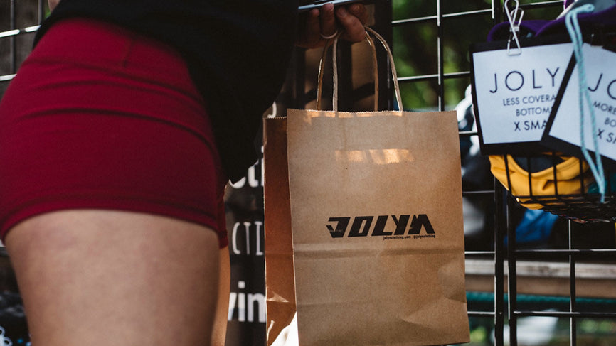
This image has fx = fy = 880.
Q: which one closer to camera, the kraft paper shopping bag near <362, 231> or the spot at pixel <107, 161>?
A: the spot at pixel <107, 161>
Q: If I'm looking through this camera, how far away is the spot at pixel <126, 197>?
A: 69.5 cm
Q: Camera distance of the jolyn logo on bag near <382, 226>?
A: 96.6 cm
